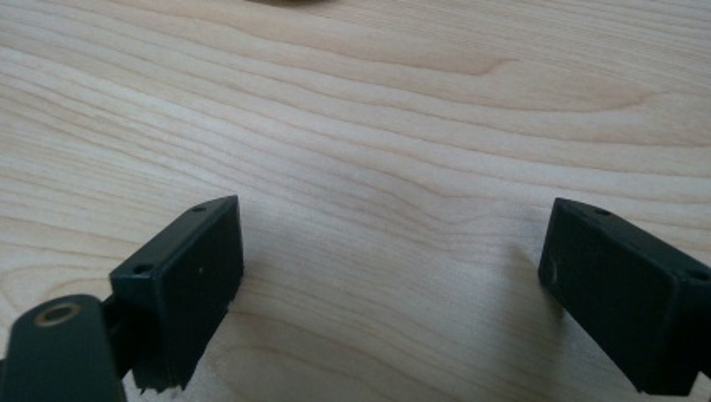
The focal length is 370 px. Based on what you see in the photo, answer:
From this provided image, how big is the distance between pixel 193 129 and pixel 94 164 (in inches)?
1.30

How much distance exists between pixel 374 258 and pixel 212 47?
0.106m

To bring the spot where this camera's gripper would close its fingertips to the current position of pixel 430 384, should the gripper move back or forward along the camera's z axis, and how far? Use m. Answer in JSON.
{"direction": "back", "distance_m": 0.024}

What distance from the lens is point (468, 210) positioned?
110mm

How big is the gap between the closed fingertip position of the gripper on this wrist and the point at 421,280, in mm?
22

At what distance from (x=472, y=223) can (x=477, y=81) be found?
58 mm

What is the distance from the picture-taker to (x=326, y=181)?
11.4cm

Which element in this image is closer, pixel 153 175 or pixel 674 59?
pixel 153 175

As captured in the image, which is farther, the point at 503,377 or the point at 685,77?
the point at 685,77

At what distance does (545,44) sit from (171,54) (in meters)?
0.146

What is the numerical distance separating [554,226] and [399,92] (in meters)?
0.071

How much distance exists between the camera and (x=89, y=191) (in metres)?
0.114

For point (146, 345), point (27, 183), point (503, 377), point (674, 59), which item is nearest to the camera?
point (146, 345)

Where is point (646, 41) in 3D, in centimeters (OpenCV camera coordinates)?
(11.5, -6.3, 14.3)

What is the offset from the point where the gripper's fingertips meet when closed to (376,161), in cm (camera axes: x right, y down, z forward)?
(-0.2, -1.9, 0.5)

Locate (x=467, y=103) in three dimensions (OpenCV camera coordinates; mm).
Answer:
(40, -35, 128)

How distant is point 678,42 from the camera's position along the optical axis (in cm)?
14.2

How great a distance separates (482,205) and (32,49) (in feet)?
0.589

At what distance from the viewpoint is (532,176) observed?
0.114 metres

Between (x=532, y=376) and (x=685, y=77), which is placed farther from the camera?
(x=685, y=77)

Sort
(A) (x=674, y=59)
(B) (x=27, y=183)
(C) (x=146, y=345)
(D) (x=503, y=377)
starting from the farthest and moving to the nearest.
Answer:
1. (A) (x=674, y=59)
2. (B) (x=27, y=183)
3. (D) (x=503, y=377)
4. (C) (x=146, y=345)

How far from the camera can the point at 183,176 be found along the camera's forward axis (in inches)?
4.56

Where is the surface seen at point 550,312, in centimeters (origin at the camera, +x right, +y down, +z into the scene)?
(5.2, 3.0, 9.6)

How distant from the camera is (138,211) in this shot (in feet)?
0.362

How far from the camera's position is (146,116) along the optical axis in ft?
0.417

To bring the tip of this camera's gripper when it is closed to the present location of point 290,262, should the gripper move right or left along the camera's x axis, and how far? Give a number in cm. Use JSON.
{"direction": "left", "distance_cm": 2.7}

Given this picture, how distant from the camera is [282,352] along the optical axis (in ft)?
0.303
